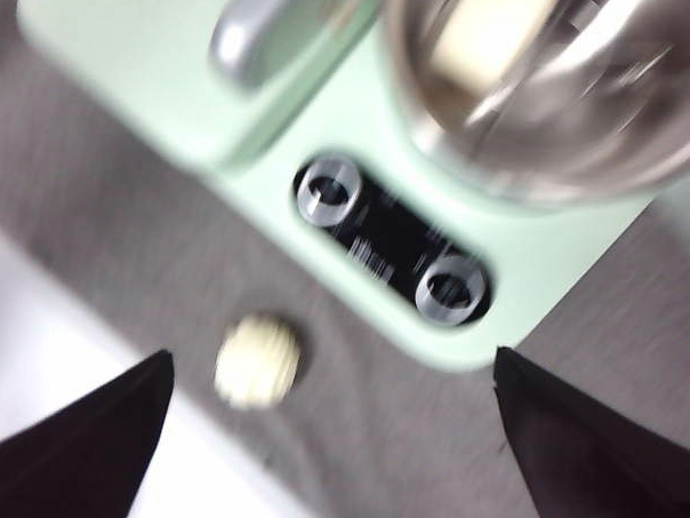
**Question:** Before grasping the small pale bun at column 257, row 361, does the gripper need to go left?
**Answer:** yes

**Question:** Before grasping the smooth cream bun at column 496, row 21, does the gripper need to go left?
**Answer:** no

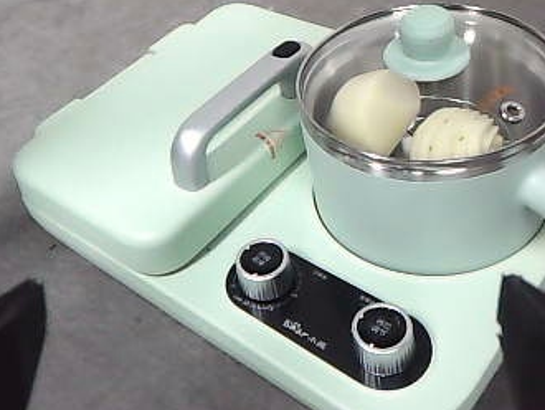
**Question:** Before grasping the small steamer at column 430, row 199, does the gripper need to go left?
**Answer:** no

